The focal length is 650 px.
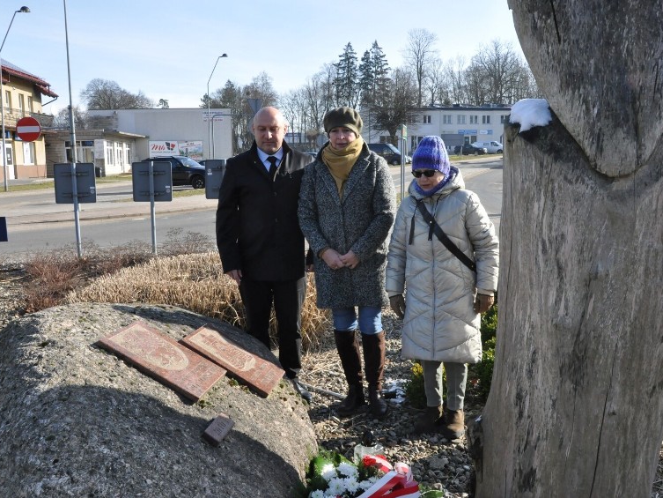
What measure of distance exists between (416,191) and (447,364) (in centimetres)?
99

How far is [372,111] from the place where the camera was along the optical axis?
5937cm

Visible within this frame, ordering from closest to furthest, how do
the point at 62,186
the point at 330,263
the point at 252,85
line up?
the point at 330,263
the point at 62,186
the point at 252,85

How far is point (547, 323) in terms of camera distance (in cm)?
215

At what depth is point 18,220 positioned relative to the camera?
1620 centimetres

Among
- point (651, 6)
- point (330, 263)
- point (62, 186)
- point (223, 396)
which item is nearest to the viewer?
point (651, 6)

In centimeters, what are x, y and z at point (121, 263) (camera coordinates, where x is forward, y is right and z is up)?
(814, -264, -18)

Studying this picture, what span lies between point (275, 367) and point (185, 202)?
1803cm

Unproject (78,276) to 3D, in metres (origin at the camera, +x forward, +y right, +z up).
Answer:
(7.52, -2.93, -0.32)

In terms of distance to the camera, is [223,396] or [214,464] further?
[223,396]

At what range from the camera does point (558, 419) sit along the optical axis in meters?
2.17

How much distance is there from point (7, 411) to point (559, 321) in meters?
2.12

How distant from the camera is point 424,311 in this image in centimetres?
348

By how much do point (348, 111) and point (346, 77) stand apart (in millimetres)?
71341

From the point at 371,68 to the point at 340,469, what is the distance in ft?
247

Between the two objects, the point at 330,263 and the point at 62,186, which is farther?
the point at 62,186

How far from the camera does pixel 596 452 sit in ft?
7.04

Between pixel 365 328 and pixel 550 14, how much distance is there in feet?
7.61

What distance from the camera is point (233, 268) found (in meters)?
4.08

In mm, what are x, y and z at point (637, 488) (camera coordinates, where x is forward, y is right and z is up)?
(2197, 1039, -814)

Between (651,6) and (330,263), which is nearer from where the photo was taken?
(651,6)

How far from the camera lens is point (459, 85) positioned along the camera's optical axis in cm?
7965

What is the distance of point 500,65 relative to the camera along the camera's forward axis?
232 feet
